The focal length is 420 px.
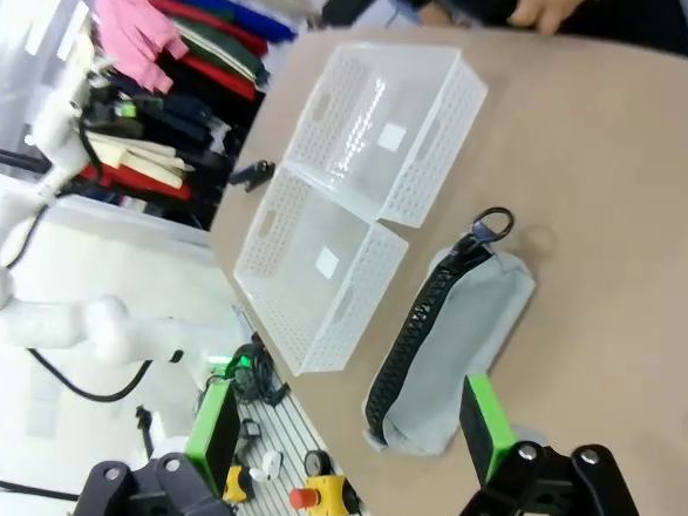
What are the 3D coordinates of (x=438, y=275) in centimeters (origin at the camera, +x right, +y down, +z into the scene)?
(8.2, 1.4, 36.2)

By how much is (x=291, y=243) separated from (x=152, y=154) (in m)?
1.470

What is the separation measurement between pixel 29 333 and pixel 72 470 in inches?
66.88

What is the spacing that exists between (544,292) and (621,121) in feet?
0.595

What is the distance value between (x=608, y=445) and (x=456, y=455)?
0.522ft

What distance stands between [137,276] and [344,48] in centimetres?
168.3

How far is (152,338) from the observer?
0.957 metres

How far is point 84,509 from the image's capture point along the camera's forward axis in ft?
0.239

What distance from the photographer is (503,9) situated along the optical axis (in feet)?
1.605

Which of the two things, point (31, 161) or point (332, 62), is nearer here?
point (332, 62)

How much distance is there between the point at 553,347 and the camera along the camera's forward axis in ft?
1.117

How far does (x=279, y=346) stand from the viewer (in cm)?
55.4

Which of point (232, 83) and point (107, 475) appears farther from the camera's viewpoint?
point (232, 83)

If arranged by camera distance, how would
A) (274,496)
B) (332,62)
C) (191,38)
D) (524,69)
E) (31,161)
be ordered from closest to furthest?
(524,69) < (332,62) < (274,496) < (191,38) < (31,161)

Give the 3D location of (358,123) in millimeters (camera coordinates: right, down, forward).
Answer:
(23, -217, 665)

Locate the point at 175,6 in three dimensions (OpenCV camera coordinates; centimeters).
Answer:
(-72.2, -108.5, 151.1)

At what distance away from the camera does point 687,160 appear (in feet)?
0.885

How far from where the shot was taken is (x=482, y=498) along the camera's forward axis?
0.081 meters

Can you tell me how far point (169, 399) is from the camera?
6.969 feet

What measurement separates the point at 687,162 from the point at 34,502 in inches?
103.72

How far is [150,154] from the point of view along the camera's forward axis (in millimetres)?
1852

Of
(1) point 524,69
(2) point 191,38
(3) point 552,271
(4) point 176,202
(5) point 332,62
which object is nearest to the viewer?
(3) point 552,271
